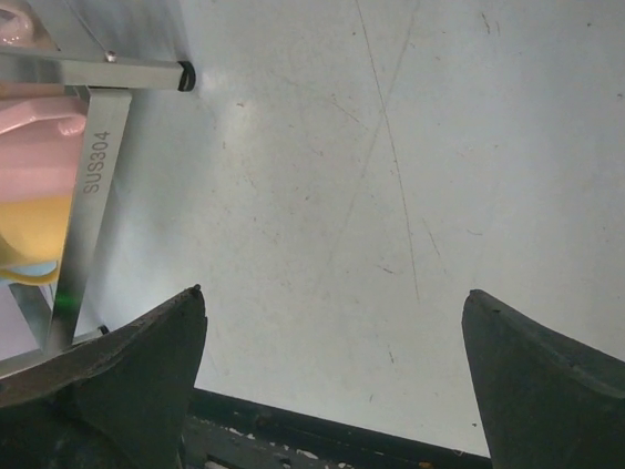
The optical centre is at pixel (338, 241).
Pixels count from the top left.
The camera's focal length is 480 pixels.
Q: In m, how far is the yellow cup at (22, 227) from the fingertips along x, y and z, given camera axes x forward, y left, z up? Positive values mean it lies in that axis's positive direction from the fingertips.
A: (0.253, 0.267, 0.029)
